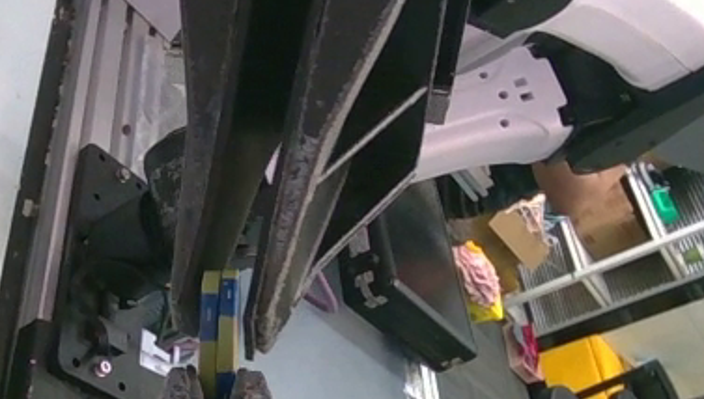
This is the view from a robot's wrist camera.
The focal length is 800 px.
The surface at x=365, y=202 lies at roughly 0.20 meters from the camera.
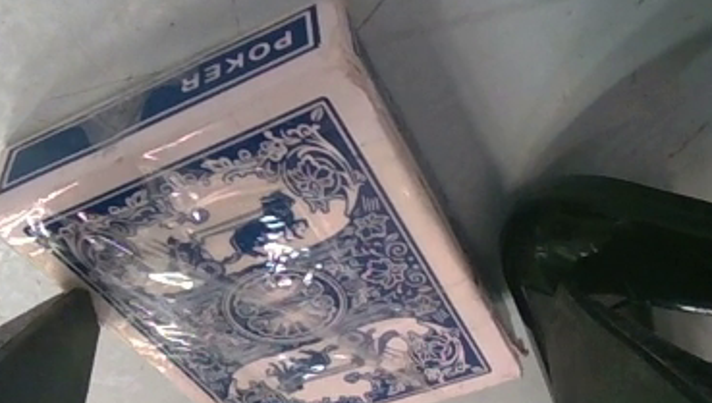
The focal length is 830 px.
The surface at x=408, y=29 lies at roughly 0.13 meters from the camera.
